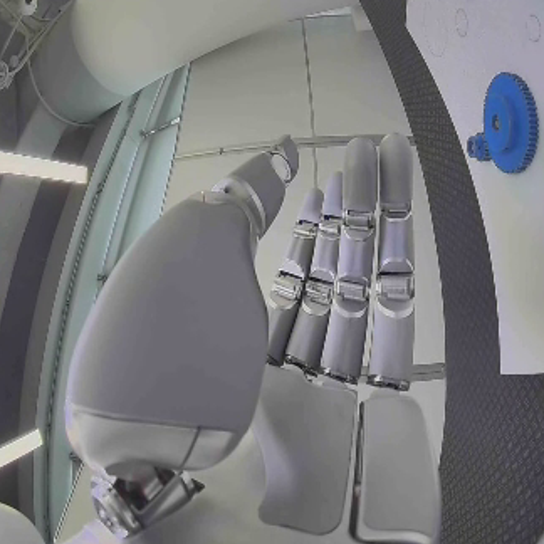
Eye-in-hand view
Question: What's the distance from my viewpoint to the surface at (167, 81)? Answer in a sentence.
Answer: Along the camera's viewing axis, the surface at (167, 81) is 1831 millimeters out.

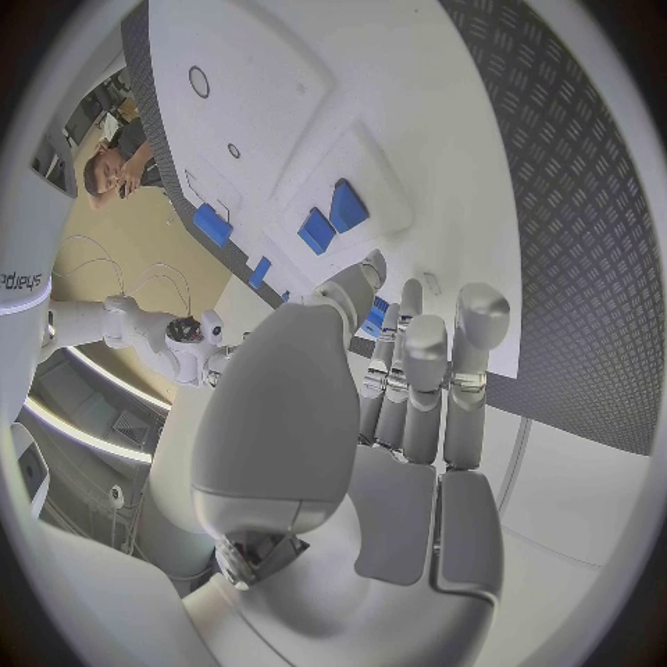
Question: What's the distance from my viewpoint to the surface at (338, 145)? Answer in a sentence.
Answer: Along the camera's viewing axis, the surface at (338, 145) is 76 millimeters out.

